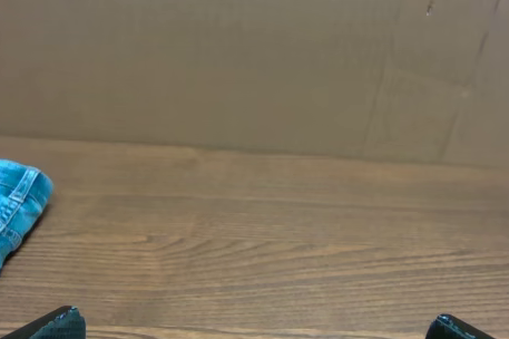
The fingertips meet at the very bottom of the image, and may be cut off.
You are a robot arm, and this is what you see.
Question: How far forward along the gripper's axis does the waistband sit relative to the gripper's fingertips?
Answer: 0.276 m

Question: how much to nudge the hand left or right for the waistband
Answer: 0.265 m to the left

